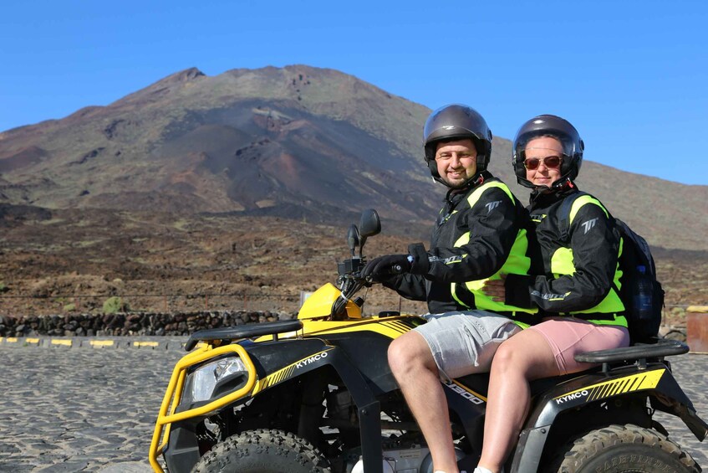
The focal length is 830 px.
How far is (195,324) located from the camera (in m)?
25.2

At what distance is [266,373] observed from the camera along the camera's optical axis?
3.63m

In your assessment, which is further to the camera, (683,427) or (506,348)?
(683,427)

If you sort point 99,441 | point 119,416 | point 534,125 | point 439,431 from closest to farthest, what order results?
point 439,431, point 534,125, point 99,441, point 119,416

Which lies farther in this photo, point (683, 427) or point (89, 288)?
point (89, 288)

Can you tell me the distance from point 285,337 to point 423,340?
0.68 meters

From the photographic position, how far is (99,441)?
750 cm

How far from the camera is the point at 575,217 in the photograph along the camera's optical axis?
12.8ft

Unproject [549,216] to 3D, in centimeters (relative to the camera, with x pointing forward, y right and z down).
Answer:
(409, 96, -10)

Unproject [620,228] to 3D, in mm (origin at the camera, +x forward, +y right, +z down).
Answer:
(4070, 1301, -41)

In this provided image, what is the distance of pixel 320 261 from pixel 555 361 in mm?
51252

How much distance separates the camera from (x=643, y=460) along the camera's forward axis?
371 centimetres

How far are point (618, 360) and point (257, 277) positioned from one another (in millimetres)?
44251

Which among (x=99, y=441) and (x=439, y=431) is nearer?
(x=439, y=431)

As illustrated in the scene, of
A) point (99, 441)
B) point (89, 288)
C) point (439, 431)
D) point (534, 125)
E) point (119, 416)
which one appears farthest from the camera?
point (89, 288)

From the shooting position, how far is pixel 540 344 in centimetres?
372

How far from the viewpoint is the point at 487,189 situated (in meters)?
3.93

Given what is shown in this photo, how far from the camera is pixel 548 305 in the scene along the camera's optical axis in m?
3.76

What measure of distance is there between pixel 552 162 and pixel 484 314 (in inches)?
39.5

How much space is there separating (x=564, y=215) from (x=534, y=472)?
120 centimetres

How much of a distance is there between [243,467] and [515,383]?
3.99 feet

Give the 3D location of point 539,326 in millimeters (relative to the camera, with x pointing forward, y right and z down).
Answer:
(3822, 850, 414)

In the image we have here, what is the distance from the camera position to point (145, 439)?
25.2 ft
